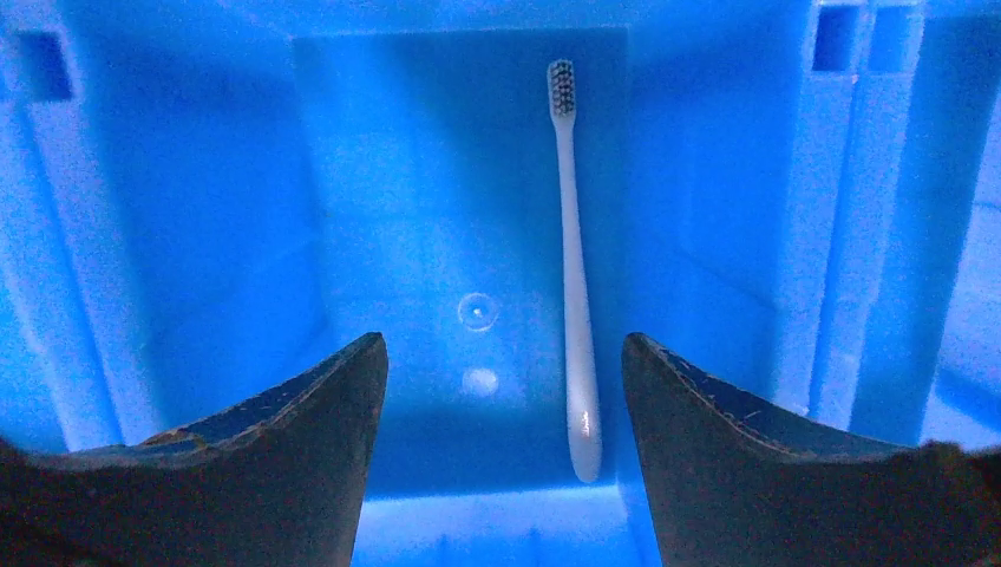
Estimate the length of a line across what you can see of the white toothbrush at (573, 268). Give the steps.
Actual size ≈ 18.5 cm
Edge pixels: (561, 60), (587, 481)
Apparent size = √((587 − 561)² + (481 − 60)²) = 422 px
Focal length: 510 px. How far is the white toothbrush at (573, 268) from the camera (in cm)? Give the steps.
Distance from the camera = focal length × actual size / apparent size = 510 × 18.5 / 422 = 22.4 cm
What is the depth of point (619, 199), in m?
0.209
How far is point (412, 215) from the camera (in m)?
0.207
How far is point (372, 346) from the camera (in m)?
0.134
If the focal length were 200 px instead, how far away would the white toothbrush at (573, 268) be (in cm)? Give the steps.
Distance from the camera = focal length × actual size / apparent size = 200 × 18.5 / 422 = 8.8 cm
